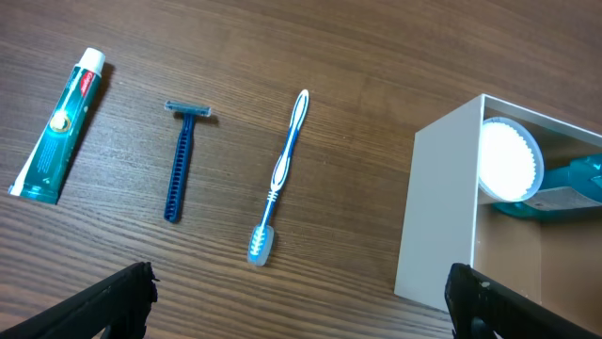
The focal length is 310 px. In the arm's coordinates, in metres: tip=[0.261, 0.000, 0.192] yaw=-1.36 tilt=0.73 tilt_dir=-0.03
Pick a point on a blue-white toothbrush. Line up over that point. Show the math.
Blue-white toothbrush: at (261, 236)
Spot straight below the gripper: (256, 257)
Error right in the picture ≈ 0.004 m
Error up in the picture ≈ 0.019 m
Picture right, in the arm's axes = (cos(yaw), sin(yaw)) = (cos(-1.36), sin(-1.36)) = (0.209, -0.978)
Picture up, in the arm's axes = (-sin(yaw), cos(yaw)) = (0.978, 0.209)
Move = error right * picture right + error up * picture up = 0.004 * (0.209, -0.978) + 0.019 * (0.978, 0.209) = (0.019, 0.000) m
New position = tip + move = (0.261, 0.000) + (0.019, 0.000) = (0.280, 0.000) m
Length of the move = sqrt(0.019^2 + 0.000^2) = 0.019 m
Lined up to begin with (within 0.02 m)? 0.019 < 0.02, so yes
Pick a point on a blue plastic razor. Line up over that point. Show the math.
Blue plastic razor: at (191, 111)
Spot straight below the gripper: (256, 257)
Error right in the picture ≈ -0.067 m
Error up in the picture ≈ 0.134 m
Picture right, in the arm's axes = (cos(yaw), sin(yaw)) = (cos(-1.36), sin(-1.36)) = (0.209, -0.978)
Picture up, in the arm's axes = (-sin(yaw), cos(yaw)) = (0.978, 0.209)
Move = error right * picture right + error up * picture up = -0.067 * (0.209, -0.978) + 0.134 * (0.978, 0.209) = (0.117, 0.094) m
New position = tip + move = (0.261, 0.000) + (0.117, 0.094) = (0.378, 0.094) m
Length of the move = sqrt(0.117^2 + 0.094^2) = 0.150 m
Lined up to begin with (within 0.02 m)? 0.150 >= 0.02, so no
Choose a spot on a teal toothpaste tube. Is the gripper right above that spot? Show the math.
Teal toothpaste tube: at (39, 183)
Spot straight below the gripper: (256, 257)
Error right in the picture ≈ -0.186 m
Error up in the picture ≈ 0.060 m
Picture right, in the arm's axes = (cos(yaw), sin(yaw)) = (cos(-1.36), sin(-1.36)) = (0.209, -0.978)
Picture up, in the arm's axes = (-sin(yaw), cos(yaw)) = (0.978, 0.209)
Move = error right * picture right + error up * picture up = -0.186 * (0.209, -0.978) + 0.060 * (0.978, 0.209) = (0.020, 0.194) m
New position = tip + move = (0.261, 0.000) + (0.020, 0.194) = (0.281, 0.194) m
Length of the move = sqrt(0.020^2 + 0.194^2) = 0.195 m
Lined up (within 0.02 m)? 0.195 >= 0.02, so no
